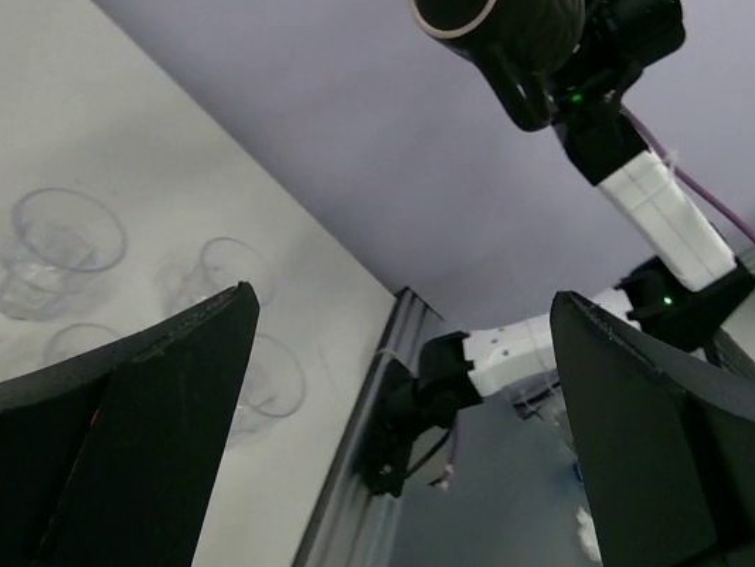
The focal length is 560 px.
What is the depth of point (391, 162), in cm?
87.7
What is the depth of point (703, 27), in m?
0.758
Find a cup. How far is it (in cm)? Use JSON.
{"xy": [67, 240], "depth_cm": 53.0}
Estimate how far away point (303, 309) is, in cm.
73.2
